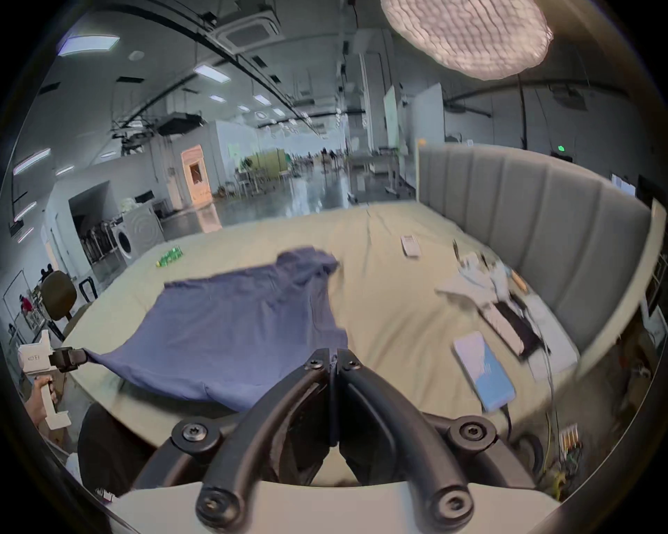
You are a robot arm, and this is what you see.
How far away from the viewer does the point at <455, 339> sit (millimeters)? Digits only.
317
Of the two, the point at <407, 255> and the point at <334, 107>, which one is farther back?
point at <334, 107>
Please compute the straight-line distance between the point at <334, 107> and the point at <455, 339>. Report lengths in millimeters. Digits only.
8501
